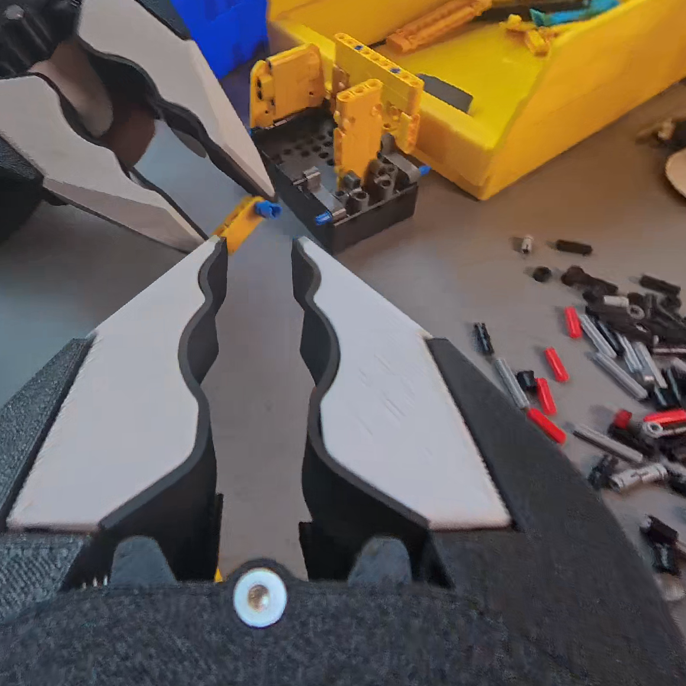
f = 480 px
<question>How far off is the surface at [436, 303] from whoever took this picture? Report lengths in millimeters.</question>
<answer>~251 mm</answer>
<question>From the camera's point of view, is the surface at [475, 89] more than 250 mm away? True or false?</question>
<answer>true</answer>
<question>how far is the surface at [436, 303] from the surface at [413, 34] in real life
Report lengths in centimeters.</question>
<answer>~26.3 cm</answer>
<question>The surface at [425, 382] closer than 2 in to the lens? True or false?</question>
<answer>false</answer>
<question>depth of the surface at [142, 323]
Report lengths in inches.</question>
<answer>~3.6 in</answer>
